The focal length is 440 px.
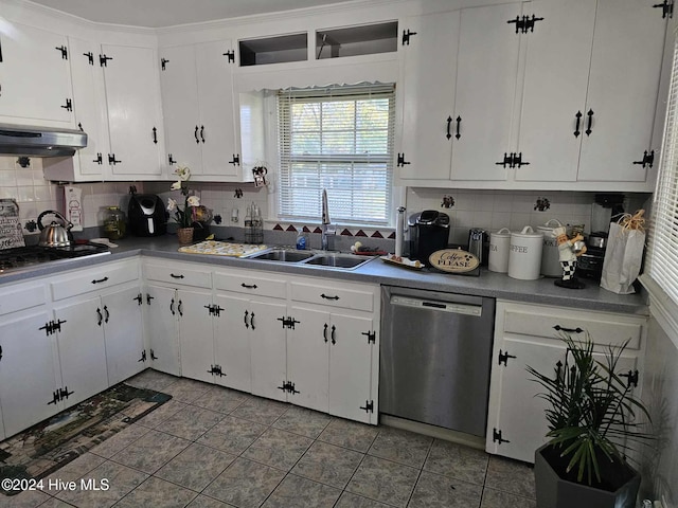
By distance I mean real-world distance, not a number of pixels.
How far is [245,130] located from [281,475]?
223cm

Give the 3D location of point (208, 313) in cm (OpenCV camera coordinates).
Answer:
(-88, 40, 298)

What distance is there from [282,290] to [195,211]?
1264 mm

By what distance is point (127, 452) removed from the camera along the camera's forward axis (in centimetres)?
237

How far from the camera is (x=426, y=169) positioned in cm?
256

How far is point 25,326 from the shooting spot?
8.14ft

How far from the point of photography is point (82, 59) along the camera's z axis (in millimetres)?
2973

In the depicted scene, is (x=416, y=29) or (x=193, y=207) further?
(x=193, y=207)

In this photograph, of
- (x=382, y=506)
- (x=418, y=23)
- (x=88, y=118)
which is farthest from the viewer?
(x=88, y=118)

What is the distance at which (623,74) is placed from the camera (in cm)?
211

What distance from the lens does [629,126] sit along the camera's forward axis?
2133 millimetres

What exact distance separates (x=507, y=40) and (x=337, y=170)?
4.50 feet

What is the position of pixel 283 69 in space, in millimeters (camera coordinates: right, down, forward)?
(-363, -1207, 2885)

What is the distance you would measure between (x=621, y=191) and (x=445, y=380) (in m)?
1.31

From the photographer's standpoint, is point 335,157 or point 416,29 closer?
point 416,29

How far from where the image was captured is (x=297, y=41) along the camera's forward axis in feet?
10.0

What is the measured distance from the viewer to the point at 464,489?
2.12 meters

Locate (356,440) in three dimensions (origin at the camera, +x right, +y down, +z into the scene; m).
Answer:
(0.10, 1.05, 2.49)

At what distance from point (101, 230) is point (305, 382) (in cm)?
212

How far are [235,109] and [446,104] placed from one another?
1466 mm

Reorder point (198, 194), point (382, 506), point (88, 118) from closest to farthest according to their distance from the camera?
point (382, 506) → point (88, 118) → point (198, 194)

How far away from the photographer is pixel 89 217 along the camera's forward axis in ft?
11.3

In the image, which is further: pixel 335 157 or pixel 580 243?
pixel 335 157
